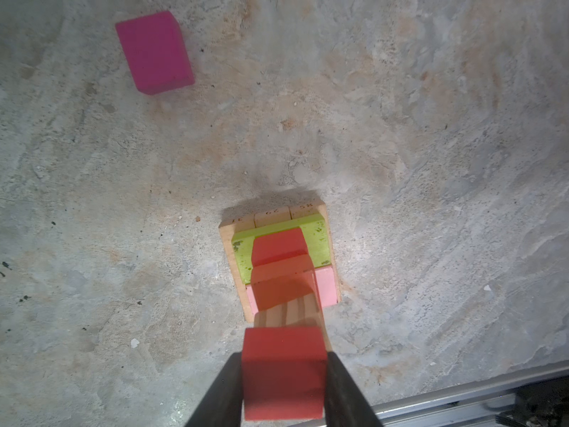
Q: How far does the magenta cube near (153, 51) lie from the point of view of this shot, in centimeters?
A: 13
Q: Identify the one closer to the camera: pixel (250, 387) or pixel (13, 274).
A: pixel (250, 387)
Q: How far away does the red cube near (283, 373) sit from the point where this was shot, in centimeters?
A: 8
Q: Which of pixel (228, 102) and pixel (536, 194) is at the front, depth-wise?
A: pixel (228, 102)
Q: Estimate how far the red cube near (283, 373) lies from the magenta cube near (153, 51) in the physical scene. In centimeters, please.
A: 16
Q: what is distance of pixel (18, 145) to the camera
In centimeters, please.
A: 15
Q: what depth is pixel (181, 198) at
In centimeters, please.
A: 17
